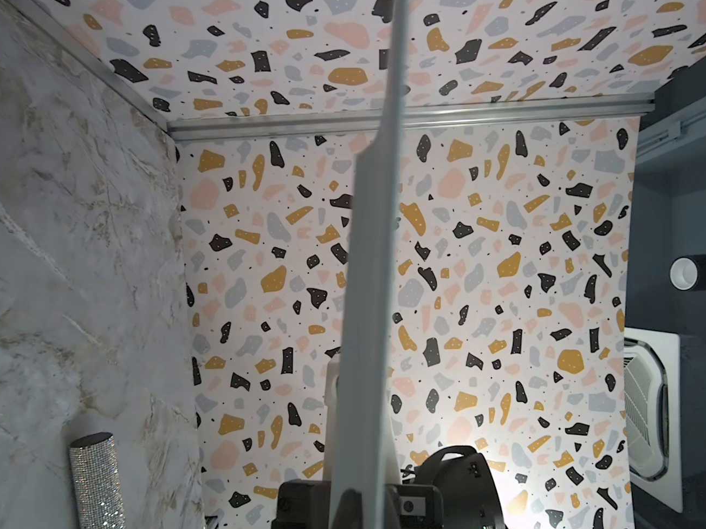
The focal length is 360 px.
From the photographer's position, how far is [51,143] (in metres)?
0.403

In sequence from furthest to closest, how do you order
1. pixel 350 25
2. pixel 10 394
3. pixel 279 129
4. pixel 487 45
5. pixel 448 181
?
pixel 448 181 > pixel 279 129 > pixel 487 45 > pixel 350 25 > pixel 10 394

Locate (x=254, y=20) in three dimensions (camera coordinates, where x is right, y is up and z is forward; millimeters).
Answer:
(-117, 272, 475)

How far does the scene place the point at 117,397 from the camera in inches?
17.98

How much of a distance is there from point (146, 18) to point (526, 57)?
52.7 cm

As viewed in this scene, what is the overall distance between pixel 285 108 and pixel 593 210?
66.1 cm

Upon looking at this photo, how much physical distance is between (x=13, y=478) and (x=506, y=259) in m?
0.797

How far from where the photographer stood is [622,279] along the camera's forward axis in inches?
30.90

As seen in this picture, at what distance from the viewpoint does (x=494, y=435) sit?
762 millimetres

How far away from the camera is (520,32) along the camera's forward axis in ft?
1.723

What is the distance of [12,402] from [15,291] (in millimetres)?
92

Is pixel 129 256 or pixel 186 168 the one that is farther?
pixel 186 168

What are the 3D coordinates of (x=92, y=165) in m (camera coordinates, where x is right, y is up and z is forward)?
(-0.309, 0.108, 0.463)

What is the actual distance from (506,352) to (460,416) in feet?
0.548

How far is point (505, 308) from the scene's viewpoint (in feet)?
2.534

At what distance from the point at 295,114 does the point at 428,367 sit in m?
0.540

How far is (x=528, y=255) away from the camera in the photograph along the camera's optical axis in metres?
0.775

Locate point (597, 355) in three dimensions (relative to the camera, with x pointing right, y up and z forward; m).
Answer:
(0.556, -0.195, 0.786)

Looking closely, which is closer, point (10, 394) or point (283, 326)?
point (10, 394)

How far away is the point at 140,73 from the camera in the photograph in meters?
0.564

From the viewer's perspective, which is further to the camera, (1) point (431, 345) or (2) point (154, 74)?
(1) point (431, 345)

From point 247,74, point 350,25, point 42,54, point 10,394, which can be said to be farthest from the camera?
point 247,74

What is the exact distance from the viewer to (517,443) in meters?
0.765
